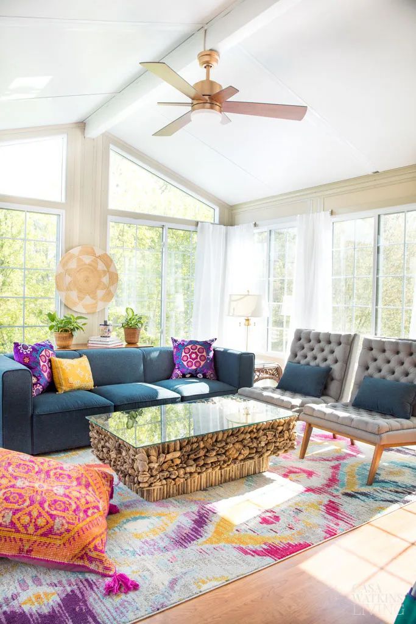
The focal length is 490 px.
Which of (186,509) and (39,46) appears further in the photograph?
(39,46)

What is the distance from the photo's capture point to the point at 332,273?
18.2 ft

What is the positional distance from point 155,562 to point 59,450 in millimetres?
1680

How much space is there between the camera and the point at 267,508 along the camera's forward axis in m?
2.81

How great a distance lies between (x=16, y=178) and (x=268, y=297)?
326 centimetres

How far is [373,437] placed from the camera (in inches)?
126

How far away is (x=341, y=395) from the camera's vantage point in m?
4.31

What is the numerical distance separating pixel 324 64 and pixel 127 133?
106 inches

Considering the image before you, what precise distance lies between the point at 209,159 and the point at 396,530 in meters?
4.55

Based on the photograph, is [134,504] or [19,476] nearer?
[19,476]

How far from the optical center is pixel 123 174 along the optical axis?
19.9 feet

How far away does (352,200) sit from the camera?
17.5ft

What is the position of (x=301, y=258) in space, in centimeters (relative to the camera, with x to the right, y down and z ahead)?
(107, -62, 568)

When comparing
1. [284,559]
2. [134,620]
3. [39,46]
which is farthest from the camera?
[39,46]

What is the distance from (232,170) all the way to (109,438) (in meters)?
3.99

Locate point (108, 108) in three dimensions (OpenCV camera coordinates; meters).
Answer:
(-1.01, -2.06, 5.00)

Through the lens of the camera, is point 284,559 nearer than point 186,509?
Yes

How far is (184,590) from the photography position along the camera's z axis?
2021 mm

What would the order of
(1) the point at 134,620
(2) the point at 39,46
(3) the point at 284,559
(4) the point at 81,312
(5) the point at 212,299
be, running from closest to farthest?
(1) the point at 134,620
(3) the point at 284,559
(2) the point at 39,46
(4) the point at 81,312
(5) the point at 212,299

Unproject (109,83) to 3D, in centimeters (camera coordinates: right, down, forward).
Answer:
(-89, -206, 443)

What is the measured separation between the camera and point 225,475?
10.5ft

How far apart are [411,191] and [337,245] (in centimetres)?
101

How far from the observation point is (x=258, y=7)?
3.21 m
